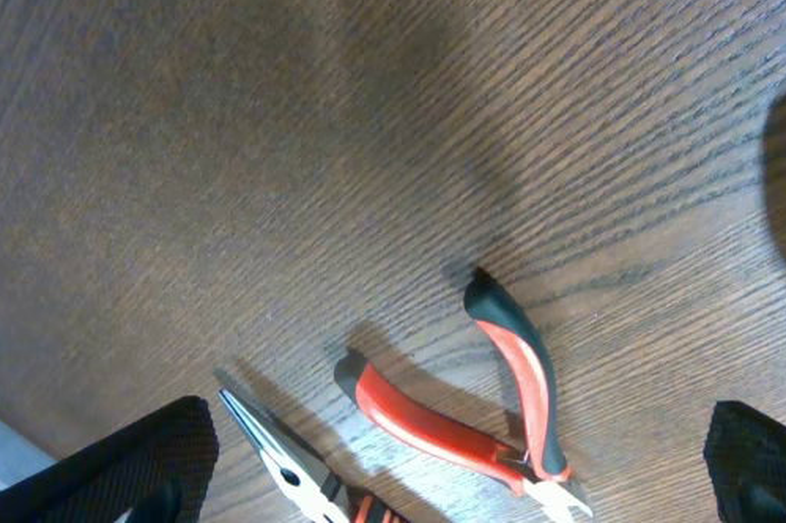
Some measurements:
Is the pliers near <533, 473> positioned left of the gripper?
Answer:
No.
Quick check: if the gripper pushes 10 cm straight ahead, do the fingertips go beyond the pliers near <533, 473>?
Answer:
Yes.
